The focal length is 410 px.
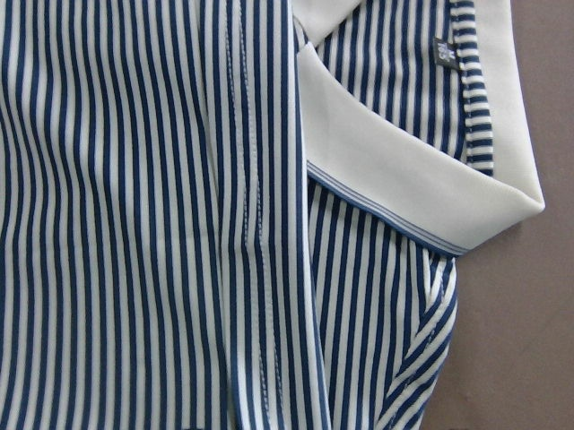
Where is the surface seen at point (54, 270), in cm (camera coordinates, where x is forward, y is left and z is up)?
(18.2, 10.3, -2.5)

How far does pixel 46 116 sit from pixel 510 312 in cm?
22.6

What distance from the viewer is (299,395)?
0.168 metres

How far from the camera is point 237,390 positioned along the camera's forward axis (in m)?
0.170

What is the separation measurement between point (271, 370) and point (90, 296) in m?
0.085

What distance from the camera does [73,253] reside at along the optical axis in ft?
0.598

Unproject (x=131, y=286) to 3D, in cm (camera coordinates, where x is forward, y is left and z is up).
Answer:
(18.0, 6.8, -3.2)

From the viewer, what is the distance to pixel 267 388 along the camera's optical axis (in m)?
0.170

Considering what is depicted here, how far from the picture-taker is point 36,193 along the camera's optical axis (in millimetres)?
188

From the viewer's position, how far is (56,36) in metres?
0.195

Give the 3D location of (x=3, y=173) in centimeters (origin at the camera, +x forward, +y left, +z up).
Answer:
(19.0, 13.1, 1.9)

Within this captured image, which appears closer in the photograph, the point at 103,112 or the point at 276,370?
the point at 276,370

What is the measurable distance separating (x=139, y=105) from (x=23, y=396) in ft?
0.442

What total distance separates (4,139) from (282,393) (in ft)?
0.557

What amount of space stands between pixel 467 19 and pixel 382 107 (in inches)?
2.26

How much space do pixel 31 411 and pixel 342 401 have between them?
0.128m

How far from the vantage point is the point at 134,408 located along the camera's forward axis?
172 mm

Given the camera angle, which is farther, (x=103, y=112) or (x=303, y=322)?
(x=103, y=112)

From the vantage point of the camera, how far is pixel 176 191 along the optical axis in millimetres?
186

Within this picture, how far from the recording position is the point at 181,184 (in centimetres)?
18.6
